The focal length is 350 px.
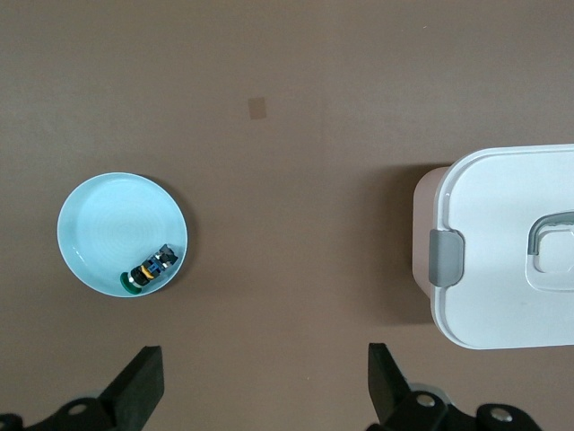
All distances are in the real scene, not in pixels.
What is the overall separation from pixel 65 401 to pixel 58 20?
0.57 meters

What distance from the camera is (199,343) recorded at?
551 millimetres

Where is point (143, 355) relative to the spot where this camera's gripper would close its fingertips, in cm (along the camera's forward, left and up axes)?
(-2.5, 4.9, 0.7)

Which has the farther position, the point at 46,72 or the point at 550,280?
the point at 46,72

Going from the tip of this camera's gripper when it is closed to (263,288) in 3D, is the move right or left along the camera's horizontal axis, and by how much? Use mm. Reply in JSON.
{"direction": "left", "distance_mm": 31}

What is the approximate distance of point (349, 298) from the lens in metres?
0.55

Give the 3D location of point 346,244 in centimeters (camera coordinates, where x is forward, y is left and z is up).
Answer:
(53.7, -8.7, -3.9)

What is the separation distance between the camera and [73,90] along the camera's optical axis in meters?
0.48

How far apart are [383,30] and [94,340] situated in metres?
0.64

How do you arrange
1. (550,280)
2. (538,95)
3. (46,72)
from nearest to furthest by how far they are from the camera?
(550,280)
(46,72)
(538,95)

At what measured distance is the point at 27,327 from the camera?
533mm

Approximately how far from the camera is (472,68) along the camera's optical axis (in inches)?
19.80

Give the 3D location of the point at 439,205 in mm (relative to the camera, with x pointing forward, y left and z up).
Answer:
(379, -164, 15)

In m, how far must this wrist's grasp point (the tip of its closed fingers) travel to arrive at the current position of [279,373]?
0.44

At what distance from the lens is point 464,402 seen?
590 millimetres

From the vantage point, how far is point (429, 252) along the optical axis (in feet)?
1.33

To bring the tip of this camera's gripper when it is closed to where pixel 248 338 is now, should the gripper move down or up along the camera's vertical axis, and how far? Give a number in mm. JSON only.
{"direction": "down", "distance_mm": 127}

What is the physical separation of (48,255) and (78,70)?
272 mm

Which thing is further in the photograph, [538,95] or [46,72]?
[538,95]

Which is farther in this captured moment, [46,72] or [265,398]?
[265,398]

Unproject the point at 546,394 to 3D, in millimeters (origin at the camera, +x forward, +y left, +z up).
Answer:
(594, -442, -302)

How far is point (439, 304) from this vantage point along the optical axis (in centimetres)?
39.9

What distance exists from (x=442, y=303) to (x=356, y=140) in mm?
253

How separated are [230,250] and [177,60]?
282 mm

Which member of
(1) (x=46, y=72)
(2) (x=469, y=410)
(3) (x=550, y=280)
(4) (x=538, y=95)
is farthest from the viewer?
(2) (x=469, y=410)

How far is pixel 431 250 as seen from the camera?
1.283ft

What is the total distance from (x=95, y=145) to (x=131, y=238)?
143 mm
